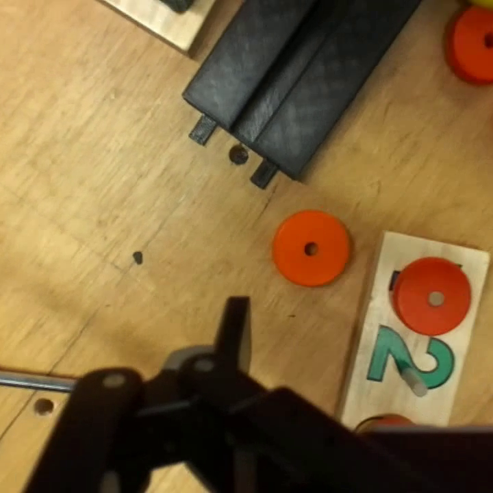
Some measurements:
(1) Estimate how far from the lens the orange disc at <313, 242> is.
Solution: Looks like 239 millimetres.
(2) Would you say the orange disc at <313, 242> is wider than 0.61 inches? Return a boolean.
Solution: true
